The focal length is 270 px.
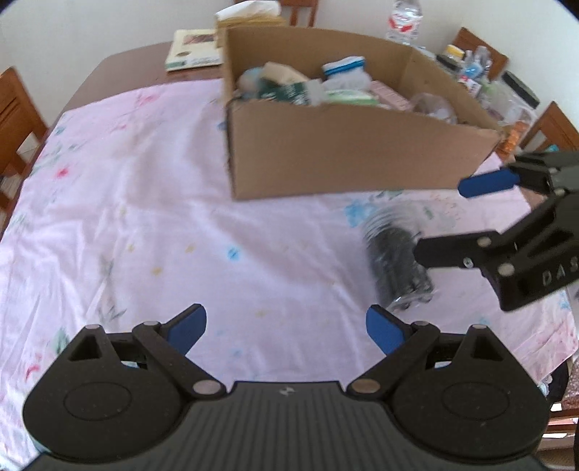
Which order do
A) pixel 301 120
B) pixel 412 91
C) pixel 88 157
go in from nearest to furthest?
pixel 301 120 → pixel 88 157 → pixel 412 91

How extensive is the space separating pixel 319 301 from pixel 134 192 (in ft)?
0.665

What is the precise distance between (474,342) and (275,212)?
19.6 cm

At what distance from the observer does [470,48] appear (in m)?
0.878

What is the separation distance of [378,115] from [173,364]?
194 millimetres

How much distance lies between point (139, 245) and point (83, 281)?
6.3 cm

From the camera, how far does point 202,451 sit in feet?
0.125

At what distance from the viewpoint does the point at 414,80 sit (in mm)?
326

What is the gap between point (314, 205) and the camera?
25.1 cm

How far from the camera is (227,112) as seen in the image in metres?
0.160

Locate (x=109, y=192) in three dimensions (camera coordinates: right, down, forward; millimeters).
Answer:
(-181, -53, 231)

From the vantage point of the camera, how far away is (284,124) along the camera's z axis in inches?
6.82

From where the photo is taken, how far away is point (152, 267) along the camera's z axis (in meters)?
0.201

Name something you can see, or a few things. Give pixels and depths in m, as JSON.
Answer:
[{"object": "cloth", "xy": [152, 203], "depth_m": 0.230}, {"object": "box", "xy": [347, 159], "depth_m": 0.216}]

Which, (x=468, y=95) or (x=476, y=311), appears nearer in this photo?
(x=476, y=311)

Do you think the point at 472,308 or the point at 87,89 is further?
the point at 87,89

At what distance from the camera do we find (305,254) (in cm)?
22.5

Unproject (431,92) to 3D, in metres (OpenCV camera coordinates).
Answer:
(0.208, -0.217, 0.302)
